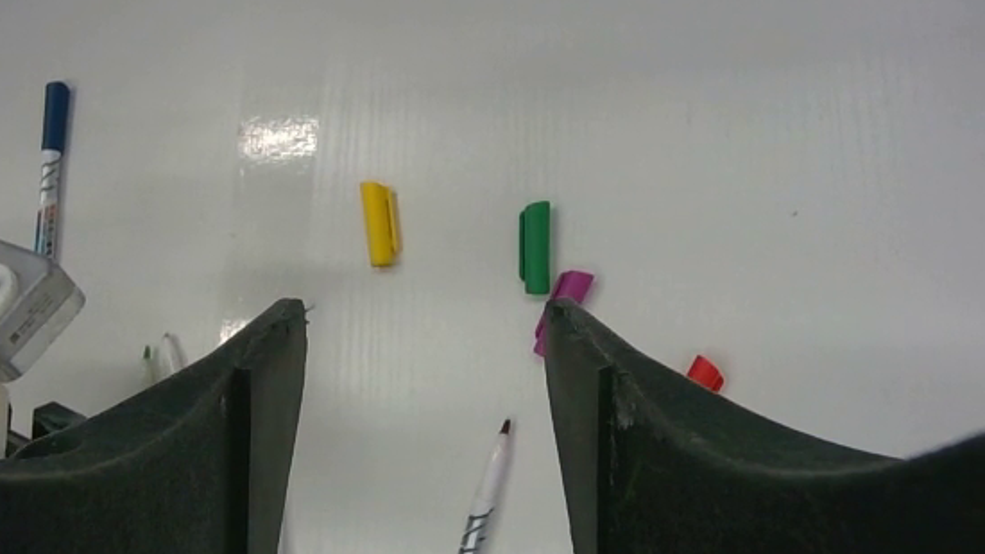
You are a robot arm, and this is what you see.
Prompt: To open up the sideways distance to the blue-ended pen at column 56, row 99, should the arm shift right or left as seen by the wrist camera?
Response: right

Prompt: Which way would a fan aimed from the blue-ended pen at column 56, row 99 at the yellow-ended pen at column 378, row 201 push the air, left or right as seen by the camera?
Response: right

